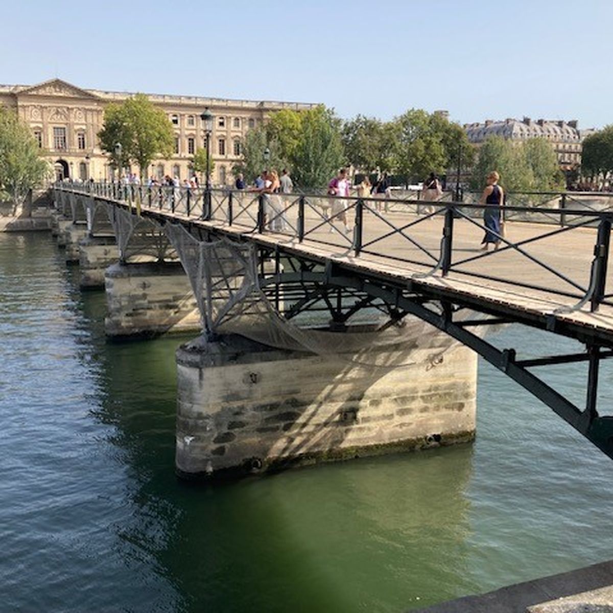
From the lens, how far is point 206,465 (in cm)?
1491

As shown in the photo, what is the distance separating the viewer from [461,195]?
1934 centimetres

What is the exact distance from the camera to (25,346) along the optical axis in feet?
85.8

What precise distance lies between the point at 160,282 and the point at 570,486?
18193 millimetres

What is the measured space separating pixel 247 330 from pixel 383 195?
14.6 m

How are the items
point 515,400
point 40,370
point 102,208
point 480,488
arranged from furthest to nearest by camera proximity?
point 102,208, point 40,370, point 515,400, point 480,488

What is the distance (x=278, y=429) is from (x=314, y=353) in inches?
70.5

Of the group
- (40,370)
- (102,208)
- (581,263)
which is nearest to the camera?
(581,263)

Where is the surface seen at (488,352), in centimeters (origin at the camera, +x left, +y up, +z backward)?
(-192, -48, -780)

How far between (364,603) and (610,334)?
22.4 feet

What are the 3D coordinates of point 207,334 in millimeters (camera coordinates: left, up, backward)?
(2135, -598, -15852)

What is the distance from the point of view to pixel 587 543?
12.4 meters

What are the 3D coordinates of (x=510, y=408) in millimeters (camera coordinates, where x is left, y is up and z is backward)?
(-5182, -2601, -18734)

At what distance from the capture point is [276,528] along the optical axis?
13367 mm

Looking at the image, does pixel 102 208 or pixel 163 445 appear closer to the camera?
pixel 163 445

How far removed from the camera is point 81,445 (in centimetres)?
1700

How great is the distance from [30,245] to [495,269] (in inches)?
2253

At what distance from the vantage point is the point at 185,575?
11.9m

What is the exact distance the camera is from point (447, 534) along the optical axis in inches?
520

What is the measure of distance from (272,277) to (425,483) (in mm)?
5336

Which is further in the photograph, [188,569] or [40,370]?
[40,370]

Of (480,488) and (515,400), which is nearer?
(480,488)

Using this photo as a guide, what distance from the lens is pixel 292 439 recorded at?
51.5 feet
